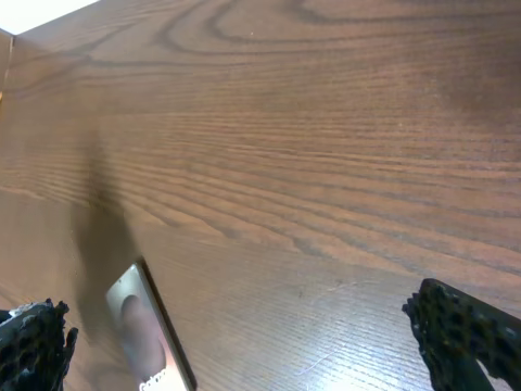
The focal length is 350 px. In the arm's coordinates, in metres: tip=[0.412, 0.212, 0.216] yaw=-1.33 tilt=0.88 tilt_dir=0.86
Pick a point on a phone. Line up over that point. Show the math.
Phone: pixel (154, 353)
Spot straight below the gripper: (393, 298)
Offset right in the image ≈ -0.257 m
Offset up in the image ≈ -0.067 m
Image right, in the arm's axes = (cos(yaw), sin(yaw)) = (cos(-1.33), sin(-1.33)) = (0.238, -0.971)
Image up, in the arm's axes = (-sin(yaw), cos(yaw)) = (0.971, 0.238)
Move = offset right × image right + offset up × image up = -0.257 × (0.238, -0.971) + (-0.067) × (0.971, 0.238) = (-0.126, 0.234) m
New position = tip + move = (0.412, 0.212) + (-0.126, 0.234) = (0.286, 0.446) m
Distance to move = √((-0.126)² + 0.234²) = 0.266 m
Lined up before the move (within 0.02 m)? 0.266 ≥ 0.02, so no
